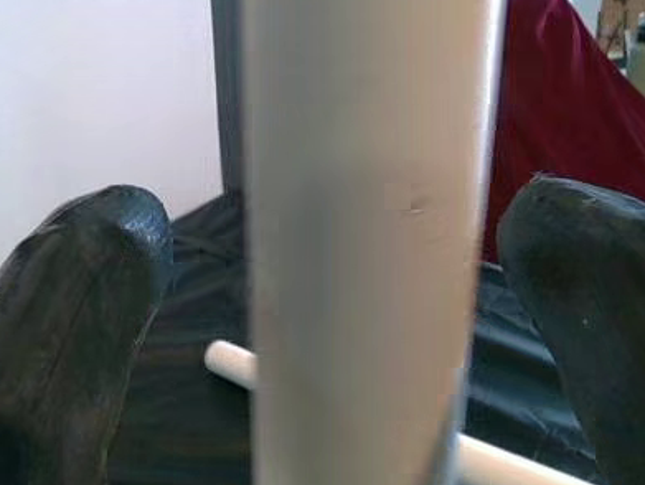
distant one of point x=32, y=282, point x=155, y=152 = Point x=155, y=152
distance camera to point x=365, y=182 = 3.1 in
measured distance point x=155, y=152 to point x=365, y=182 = 29.3 in
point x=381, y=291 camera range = 3.2 in
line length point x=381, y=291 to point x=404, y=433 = 0.8 in
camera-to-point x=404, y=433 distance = 3.4 in
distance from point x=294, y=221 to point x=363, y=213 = 0.3 in
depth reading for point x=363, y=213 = 3.1 in
